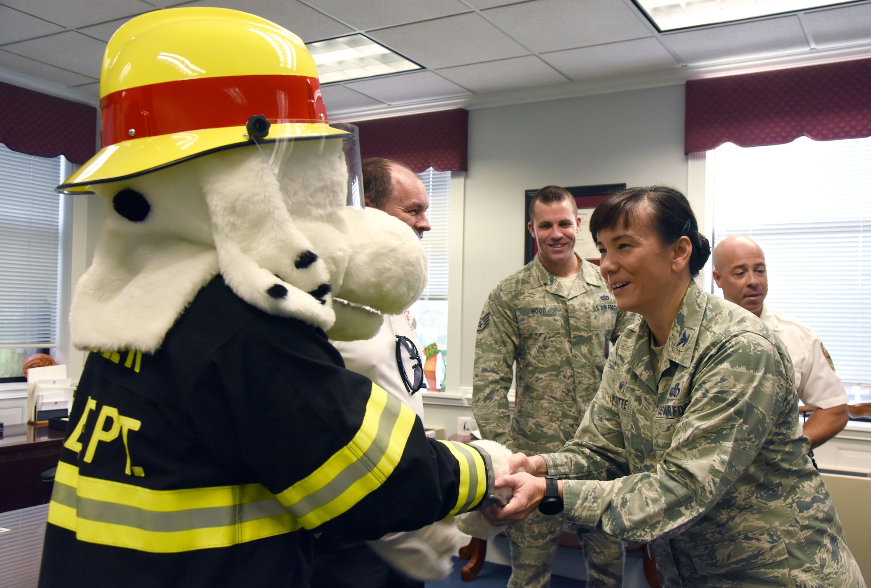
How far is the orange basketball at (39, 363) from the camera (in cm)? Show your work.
Edge pixels: (22, 371), (53, 358)
Physical size ≈ 23.7 cm
Apparent size = √((53 - 22)² + (371 - 358)²) = 34 px
Focal length ≈ 670 px
Depth = focal length · physical size / apparent size = 670 · 23.7 / 34 = 467.0 cm
